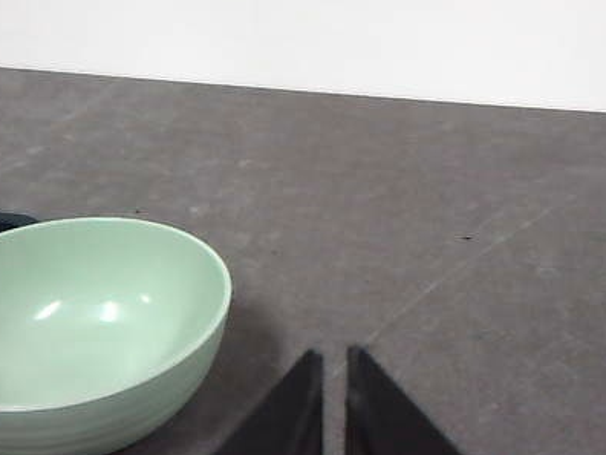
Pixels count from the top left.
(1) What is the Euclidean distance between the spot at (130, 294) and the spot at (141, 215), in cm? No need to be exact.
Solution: around 12 centimeters
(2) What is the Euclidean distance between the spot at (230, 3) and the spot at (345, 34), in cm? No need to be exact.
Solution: around 12 centimeters
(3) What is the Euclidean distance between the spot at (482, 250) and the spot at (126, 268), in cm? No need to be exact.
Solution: around 23 centimeters
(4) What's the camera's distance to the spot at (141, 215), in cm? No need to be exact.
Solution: around 48 centimeters
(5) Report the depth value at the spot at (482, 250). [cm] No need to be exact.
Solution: around 45 centimeters
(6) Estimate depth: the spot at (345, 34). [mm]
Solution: around 699 millimeters
